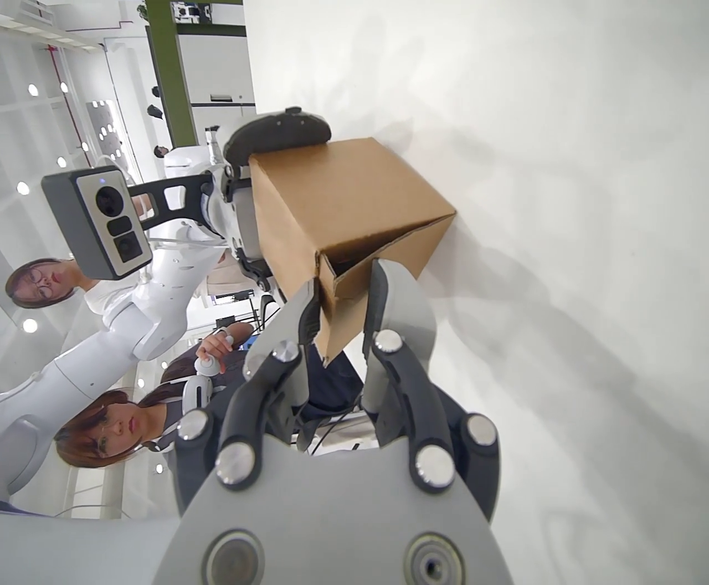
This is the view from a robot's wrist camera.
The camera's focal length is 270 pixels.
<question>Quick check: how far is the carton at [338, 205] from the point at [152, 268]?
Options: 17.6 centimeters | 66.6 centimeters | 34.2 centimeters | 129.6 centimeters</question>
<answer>34.2 centimeters</answer>
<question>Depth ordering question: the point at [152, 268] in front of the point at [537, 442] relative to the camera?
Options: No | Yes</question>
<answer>No</answer>
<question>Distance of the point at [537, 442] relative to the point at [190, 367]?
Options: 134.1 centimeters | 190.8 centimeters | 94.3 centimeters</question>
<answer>94.3 centimeters</answer>
